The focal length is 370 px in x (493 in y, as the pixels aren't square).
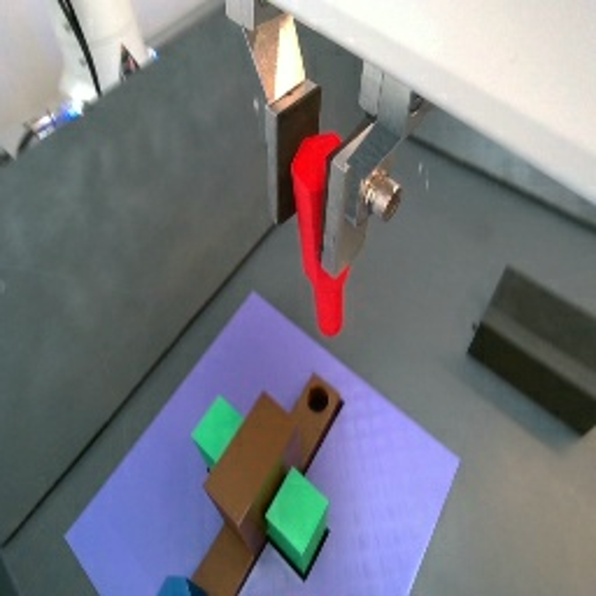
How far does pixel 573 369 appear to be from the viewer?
381 mm

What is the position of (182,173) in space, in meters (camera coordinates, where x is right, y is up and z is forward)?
(-0.129, 0.114, 0.434)

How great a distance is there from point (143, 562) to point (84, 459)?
140 mm

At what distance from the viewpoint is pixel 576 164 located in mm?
58

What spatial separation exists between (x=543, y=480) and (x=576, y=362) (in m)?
0.112

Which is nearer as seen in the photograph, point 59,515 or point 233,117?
point 59,515

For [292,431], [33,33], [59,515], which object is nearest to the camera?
[292,431]

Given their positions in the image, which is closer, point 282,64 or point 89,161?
point 282,64

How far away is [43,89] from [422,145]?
0.715m

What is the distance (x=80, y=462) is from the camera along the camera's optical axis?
14.61 inches

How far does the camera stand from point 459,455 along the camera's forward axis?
13.92 inches

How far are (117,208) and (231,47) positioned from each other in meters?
0.218

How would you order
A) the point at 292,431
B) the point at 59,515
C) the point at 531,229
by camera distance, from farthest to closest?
the point at 531,229 → the point at 59,515 → the point at 292,431

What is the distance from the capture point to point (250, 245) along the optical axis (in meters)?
0.483

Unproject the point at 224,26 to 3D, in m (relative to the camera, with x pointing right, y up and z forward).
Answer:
(-0.085, 0.265, 0.466)

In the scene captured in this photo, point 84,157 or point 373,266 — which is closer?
point 84,157

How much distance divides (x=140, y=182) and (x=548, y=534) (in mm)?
478

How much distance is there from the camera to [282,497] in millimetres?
240

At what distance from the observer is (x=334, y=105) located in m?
0.567

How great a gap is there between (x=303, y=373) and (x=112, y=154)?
0.271m

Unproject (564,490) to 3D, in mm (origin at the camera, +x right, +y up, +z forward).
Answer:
(252, -131, 333)

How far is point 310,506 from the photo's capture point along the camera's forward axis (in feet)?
0.776

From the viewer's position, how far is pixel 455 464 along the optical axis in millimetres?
297
